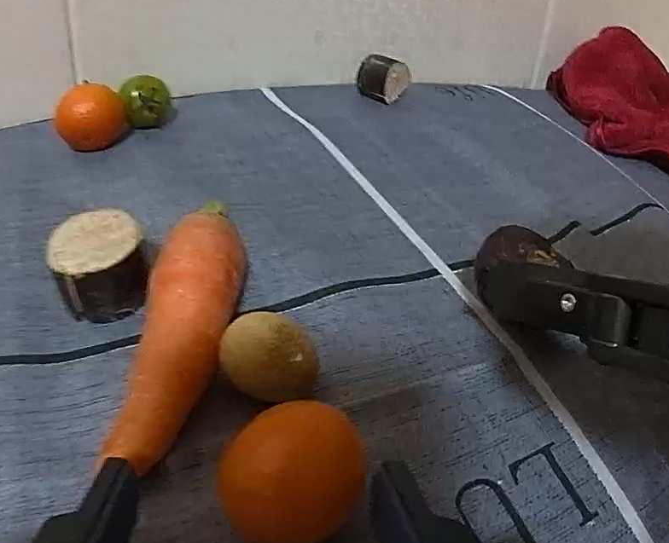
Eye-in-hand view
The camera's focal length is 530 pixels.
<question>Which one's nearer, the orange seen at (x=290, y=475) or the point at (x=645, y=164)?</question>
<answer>I'd say the orange seen at (x=290, y=475).</answer>
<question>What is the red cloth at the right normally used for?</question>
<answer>wiping or drying things</answer>
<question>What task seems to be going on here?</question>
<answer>picking up fruit and vegetables with grippers</answer>
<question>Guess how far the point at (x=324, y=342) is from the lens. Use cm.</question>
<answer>17.2cm, roughly.</answer>
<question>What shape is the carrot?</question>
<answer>The carrot is long and tapers towards one end.</answer>
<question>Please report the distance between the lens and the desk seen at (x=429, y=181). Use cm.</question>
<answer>Roughly 26.9cm.</answer>
